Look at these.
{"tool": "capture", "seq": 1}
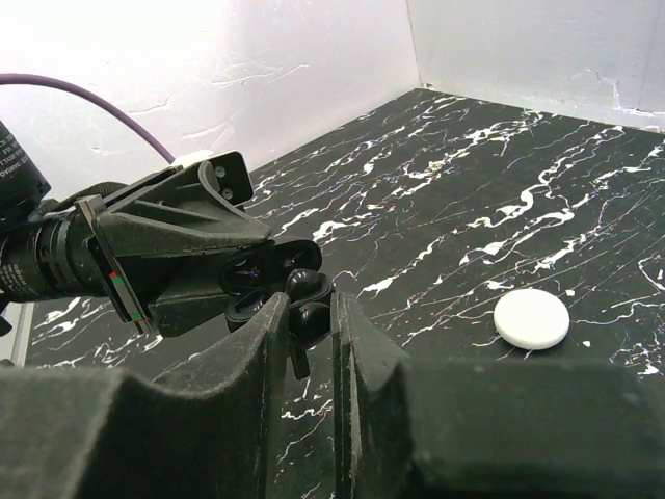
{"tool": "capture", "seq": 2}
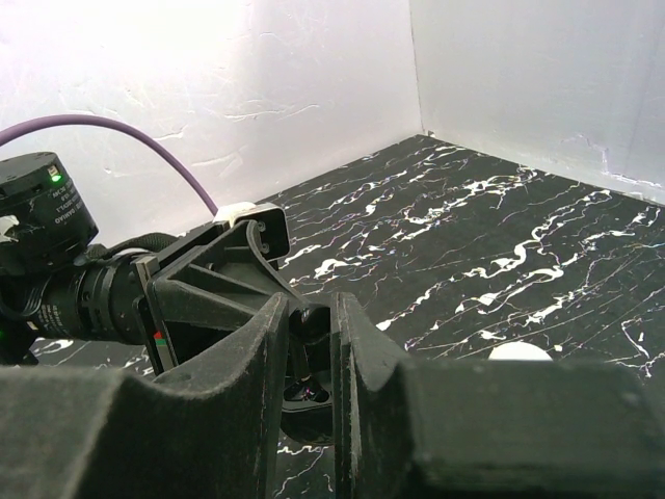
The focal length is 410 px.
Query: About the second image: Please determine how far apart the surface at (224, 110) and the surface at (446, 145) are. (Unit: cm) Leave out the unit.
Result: 38.7
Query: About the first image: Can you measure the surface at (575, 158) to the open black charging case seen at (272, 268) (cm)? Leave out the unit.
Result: 41.3
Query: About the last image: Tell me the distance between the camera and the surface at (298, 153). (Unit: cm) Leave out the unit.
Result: 73.2
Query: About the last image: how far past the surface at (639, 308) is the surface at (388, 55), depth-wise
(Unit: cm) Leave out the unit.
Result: 38.5
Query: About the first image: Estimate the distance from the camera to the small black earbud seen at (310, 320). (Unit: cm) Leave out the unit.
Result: 15.2
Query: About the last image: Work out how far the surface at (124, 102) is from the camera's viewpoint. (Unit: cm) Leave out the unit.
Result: 57.6
